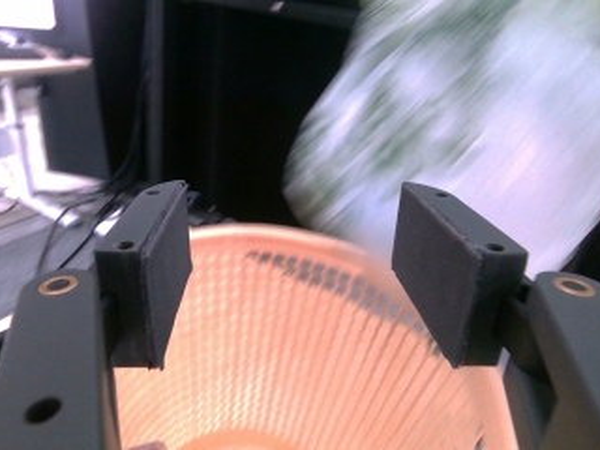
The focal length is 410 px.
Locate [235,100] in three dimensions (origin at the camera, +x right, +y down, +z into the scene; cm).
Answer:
(-26.4, -50.5, 163.4)

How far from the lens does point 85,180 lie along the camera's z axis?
2.179 m

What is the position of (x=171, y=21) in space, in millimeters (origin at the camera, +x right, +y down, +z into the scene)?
(-482, -764, 1488)

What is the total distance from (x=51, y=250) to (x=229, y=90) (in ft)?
3.283

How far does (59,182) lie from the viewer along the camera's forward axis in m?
2.110

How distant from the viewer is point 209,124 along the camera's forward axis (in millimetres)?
1693

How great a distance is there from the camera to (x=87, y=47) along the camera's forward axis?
1610mm

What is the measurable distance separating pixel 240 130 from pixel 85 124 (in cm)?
75.4

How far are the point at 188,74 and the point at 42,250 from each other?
955mm

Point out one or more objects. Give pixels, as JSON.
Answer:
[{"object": "basket", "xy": [295, 374]}]

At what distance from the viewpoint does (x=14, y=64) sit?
51.11 inches

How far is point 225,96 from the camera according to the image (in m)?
1.638

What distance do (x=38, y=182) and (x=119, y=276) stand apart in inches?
95.84

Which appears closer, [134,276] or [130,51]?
[134,276]

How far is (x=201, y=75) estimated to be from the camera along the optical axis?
1623mm

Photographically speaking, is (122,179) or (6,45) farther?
(122,179)

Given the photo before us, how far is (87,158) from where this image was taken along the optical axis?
1897 mm

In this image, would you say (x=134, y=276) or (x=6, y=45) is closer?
(x=134, y=276)
